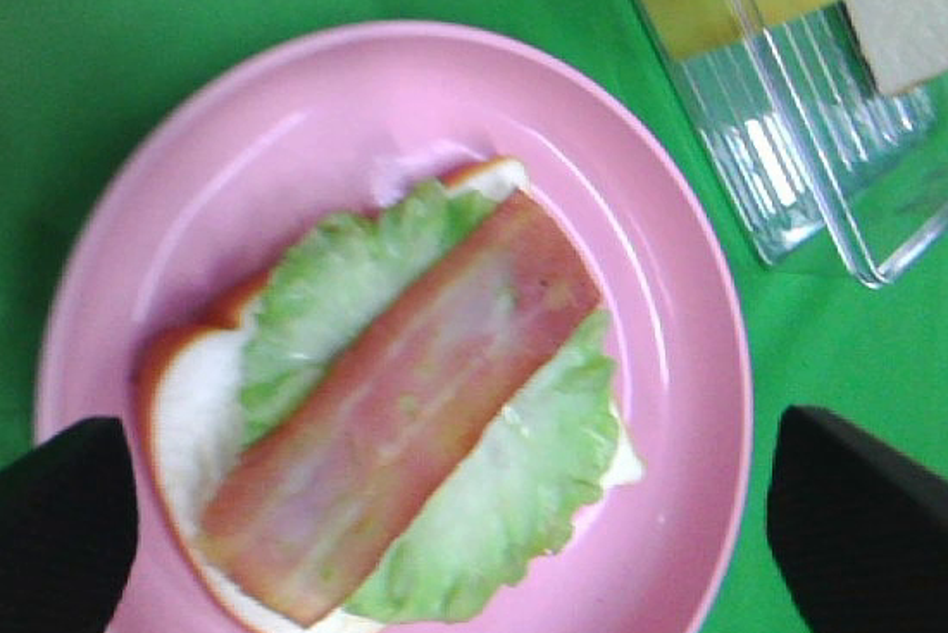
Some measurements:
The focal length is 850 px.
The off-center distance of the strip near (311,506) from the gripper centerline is 3.3 centimeters to the left.
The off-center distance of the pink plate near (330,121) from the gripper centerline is 3.2 centimeters to the left.
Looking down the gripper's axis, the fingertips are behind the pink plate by 13.3 centimeters.
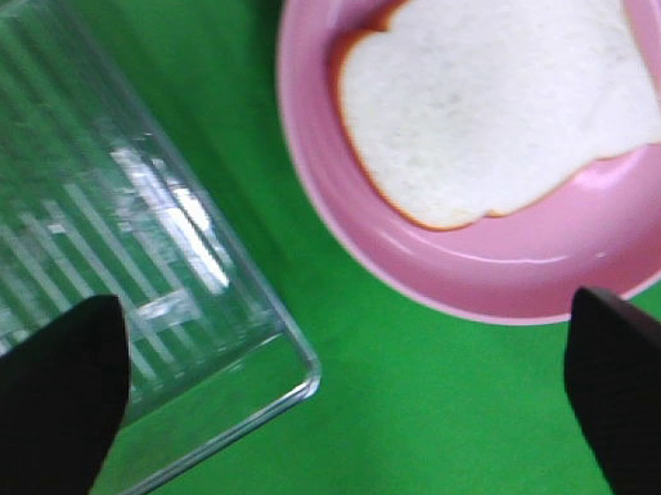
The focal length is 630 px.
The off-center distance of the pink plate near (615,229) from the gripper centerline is 12.9 centimeters to the right.
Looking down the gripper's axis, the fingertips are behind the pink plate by 16.8 centimeters.
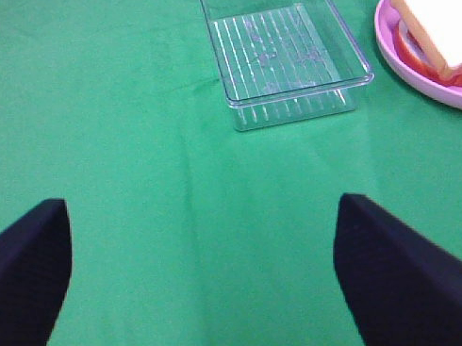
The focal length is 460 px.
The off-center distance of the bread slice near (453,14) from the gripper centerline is 24.8 centimeters to the right.
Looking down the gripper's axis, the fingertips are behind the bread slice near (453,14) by 35.0 centimeters.
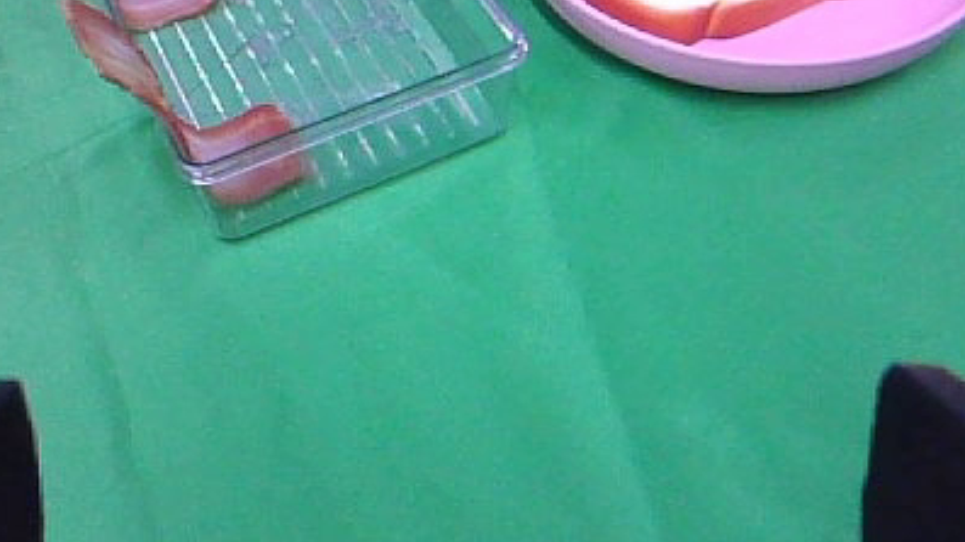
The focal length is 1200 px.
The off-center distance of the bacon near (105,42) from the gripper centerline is 10.9 centimeters to the left.
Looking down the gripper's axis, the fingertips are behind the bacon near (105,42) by 28.1 centimeters.
